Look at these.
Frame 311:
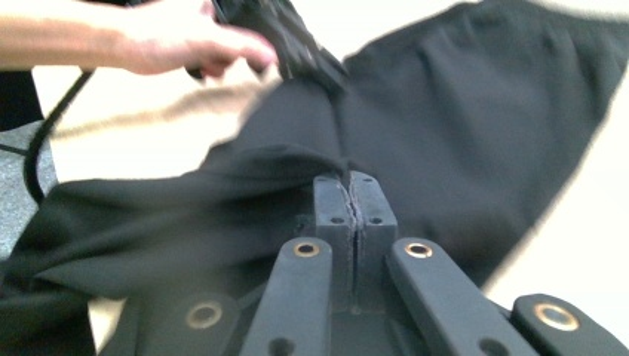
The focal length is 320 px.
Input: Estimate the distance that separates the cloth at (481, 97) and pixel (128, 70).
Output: About 12.3 inches, straight-line.
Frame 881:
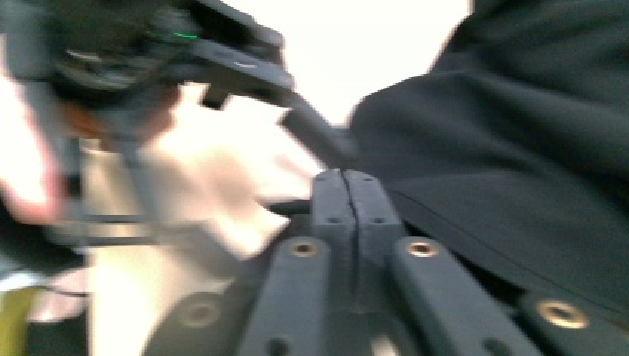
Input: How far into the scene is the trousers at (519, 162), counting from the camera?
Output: Its depth is about 6.1 inches.
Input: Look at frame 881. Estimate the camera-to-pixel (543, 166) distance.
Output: Somewhere near 5.8 inches.
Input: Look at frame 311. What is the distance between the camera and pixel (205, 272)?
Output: Close to 7.9 inches.
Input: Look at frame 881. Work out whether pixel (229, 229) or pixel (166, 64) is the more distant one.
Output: Pixel (229, 229), I'd say.
